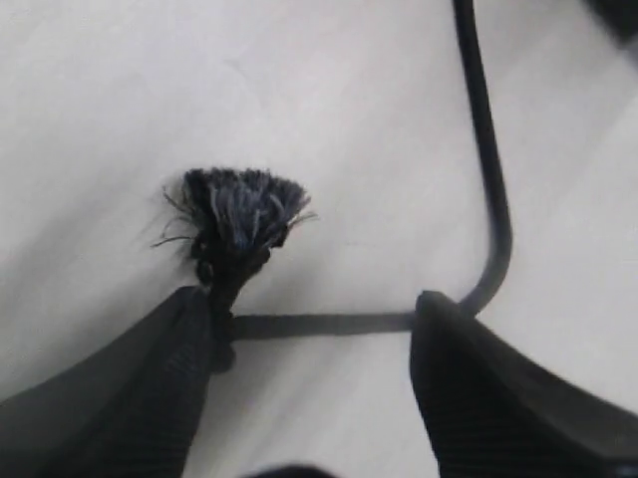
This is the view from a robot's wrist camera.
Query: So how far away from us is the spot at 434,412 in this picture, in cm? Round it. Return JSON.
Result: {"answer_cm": 11}
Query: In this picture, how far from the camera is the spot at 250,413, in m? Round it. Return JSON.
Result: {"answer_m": 0.17}
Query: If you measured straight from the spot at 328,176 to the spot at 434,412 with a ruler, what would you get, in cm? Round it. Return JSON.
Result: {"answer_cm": 10}
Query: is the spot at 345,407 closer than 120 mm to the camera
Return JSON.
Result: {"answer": false}
